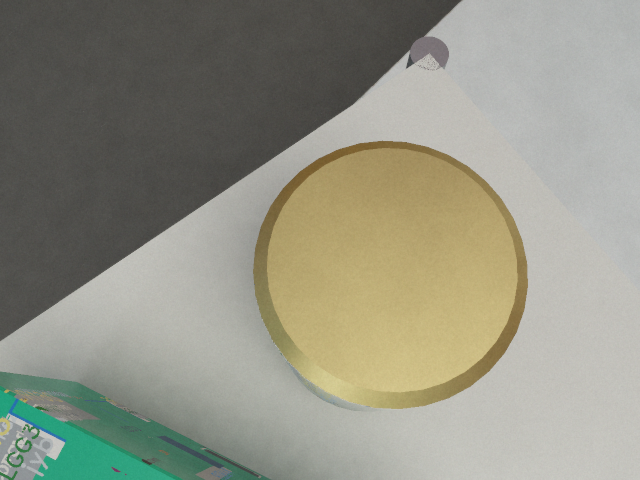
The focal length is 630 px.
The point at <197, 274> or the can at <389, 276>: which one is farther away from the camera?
The point at <197, 274>.
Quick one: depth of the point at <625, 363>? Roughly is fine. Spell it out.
Two hundred sixty-seven millimetres.
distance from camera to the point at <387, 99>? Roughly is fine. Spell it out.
Three hundred millimetres.
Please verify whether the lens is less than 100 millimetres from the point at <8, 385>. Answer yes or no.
No.
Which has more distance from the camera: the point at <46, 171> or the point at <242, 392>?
The point at <46, 171>.
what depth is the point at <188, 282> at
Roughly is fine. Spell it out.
Two hundred seventy-six millimetres.
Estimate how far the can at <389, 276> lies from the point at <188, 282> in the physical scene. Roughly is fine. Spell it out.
One hundred thirty-five millimetres.
